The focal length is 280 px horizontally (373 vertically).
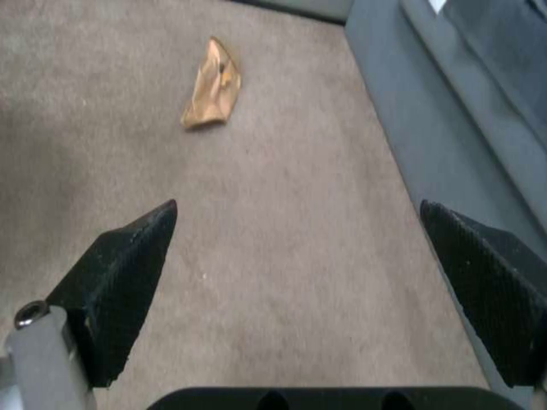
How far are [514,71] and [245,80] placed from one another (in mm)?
467

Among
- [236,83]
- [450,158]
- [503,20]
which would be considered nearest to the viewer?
[503,20]

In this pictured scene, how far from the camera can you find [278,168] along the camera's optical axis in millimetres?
519

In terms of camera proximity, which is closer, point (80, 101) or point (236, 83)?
point (80, 101)

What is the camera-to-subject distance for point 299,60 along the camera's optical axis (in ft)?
2.360

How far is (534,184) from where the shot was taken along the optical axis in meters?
0.313

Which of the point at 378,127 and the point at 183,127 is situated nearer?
the point at 183,127

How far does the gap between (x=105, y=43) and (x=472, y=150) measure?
68.2 centimetres

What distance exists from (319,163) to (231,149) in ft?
0.575

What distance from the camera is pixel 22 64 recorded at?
484mm

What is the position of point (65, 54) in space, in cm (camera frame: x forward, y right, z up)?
(52.2, -39.4, 21.1)

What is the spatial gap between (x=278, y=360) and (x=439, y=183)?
33.5 cm

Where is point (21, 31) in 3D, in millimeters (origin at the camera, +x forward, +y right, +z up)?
(523, -475, 245)

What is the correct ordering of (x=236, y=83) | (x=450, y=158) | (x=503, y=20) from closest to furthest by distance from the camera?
(x=503, y=20)
(x=450, y=158)
(x=236, y=83)

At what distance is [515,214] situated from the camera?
344 millimetres

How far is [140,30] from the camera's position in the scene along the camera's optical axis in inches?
24.19

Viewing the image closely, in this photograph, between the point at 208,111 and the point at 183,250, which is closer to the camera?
the point at 183,250

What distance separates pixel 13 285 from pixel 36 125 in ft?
0.685

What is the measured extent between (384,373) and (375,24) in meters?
0.546

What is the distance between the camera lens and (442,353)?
16.57 inches

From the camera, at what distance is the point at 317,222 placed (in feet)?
1.578

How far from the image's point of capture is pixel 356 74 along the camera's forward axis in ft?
2.475

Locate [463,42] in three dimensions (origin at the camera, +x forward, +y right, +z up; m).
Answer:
(0.397, 0.275, 0.174)
